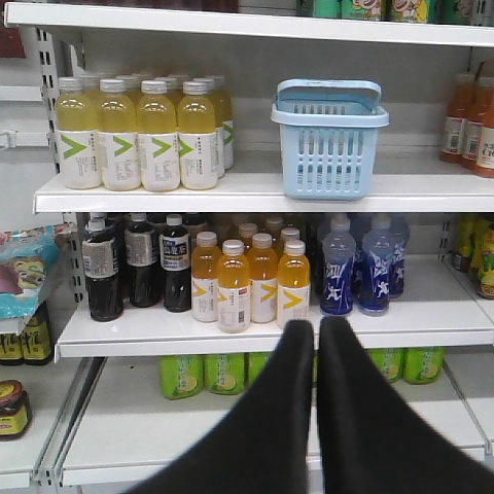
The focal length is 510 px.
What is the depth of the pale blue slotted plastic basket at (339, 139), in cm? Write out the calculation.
Actual size ≈ 16.0 cm
Endpoints: (281, 139), (377, 139)
Size in pixels = 377 - 281 = 96 px
Depth = focal length · actual size / size in pixels = 510 · 16.0 / 96 = 85.0 cm
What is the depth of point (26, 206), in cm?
118.3
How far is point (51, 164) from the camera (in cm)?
115.1
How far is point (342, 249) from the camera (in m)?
1.040
